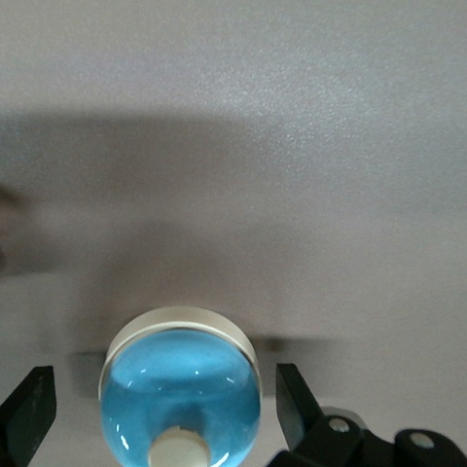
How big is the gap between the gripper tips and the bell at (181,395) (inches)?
That's about 1.7 inches.

